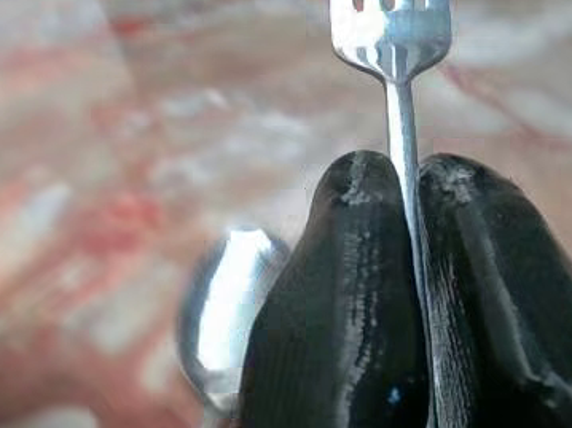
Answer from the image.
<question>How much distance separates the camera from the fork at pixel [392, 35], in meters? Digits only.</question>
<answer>0.12</answer>
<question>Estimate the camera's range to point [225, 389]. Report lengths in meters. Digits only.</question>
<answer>0.18</answer>
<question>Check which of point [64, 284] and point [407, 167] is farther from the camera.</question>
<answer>point [64, 284]</answer>
